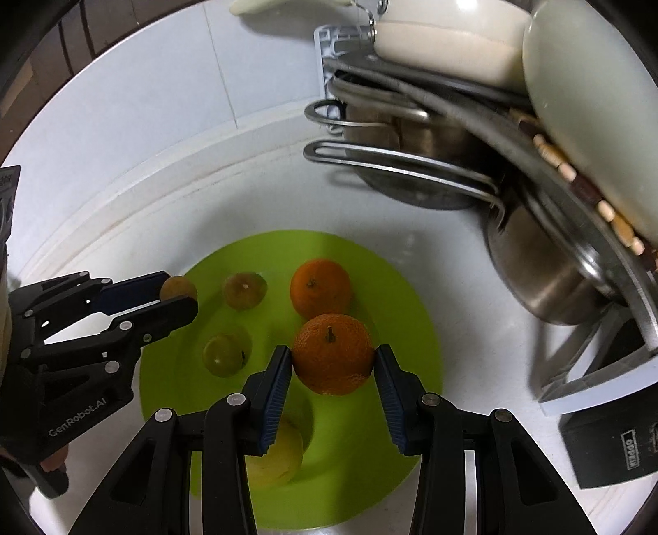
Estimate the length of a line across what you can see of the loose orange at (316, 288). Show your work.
Physical size ≈ 4.0 cm
Edges: (289, 293), (350, 282)
Size in pixels = √((350 - 289)² + (293 - 282)²) = 62 px
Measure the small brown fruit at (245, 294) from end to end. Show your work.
Physical size ≈ 2.8 cm
Edges: (243, 272), (247, 310)
Size in pixels = √((247 - 243)² + (310 - 272)²) = 38 px
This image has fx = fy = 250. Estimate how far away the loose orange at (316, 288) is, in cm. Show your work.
Depth = focal length · physical size / size in pixels = 250 · 4.0 / 62 = 16.1 cm
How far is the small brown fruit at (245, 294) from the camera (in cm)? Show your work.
Depth = focal length · physical size / size in pixels = 250 · 2.8 / 38 = 18.4 cm
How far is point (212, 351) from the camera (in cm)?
14.9
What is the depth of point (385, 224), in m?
0.230
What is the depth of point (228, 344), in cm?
15.2
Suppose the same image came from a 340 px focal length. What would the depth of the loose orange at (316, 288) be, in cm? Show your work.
Depth = focal length · physical size / size in pixels = 340 · 4.0 / 62 = 21.9 cm
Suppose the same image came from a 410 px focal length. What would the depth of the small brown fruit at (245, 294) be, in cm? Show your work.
Depth = focal length · physical size / size in pixels = 410 · 2.8 / 38 = 30.2 cm
